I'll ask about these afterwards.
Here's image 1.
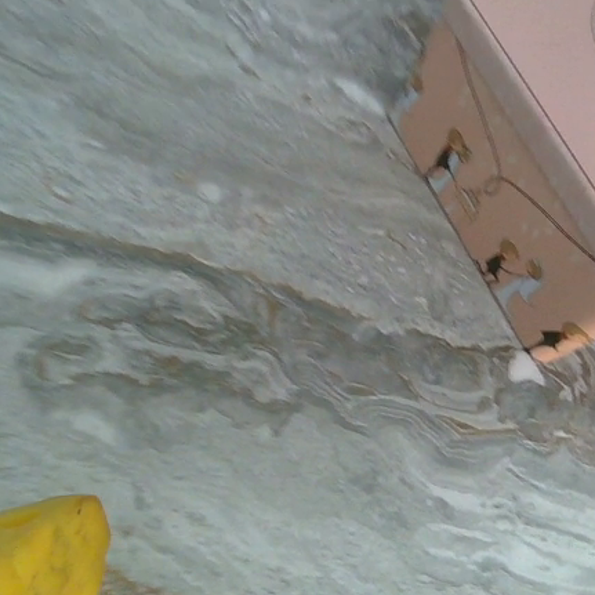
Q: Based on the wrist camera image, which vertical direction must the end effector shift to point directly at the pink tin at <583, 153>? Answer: up
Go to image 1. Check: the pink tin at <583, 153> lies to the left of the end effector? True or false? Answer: False.
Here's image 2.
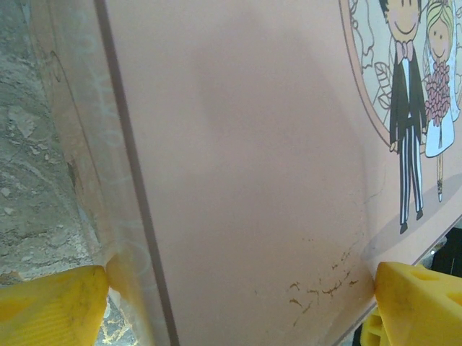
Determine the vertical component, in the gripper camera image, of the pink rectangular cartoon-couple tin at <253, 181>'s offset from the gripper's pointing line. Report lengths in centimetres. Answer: 4.1 up
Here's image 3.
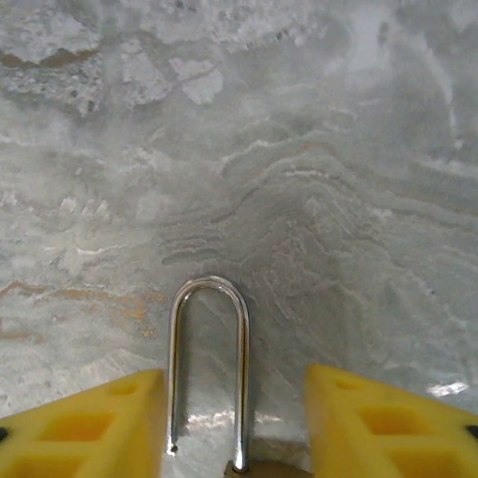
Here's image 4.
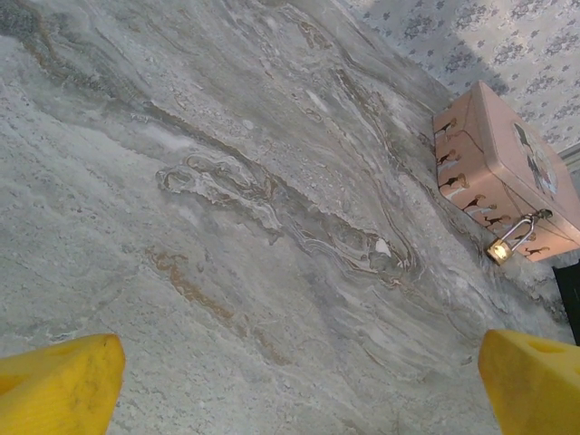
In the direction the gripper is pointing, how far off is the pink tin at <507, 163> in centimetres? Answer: 34.7
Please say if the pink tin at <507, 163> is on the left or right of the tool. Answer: right
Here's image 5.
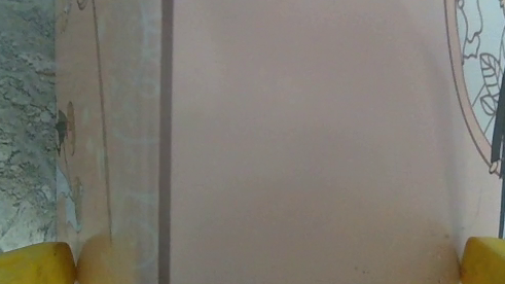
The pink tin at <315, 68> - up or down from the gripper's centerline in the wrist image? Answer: up
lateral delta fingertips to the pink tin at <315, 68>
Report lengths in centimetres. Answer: 0.9 right
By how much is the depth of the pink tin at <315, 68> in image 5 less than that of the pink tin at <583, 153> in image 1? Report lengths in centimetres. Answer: 15.3
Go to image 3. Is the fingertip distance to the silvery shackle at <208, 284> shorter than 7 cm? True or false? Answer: True.
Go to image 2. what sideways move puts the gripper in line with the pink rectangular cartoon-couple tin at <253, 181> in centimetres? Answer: 0.4 right
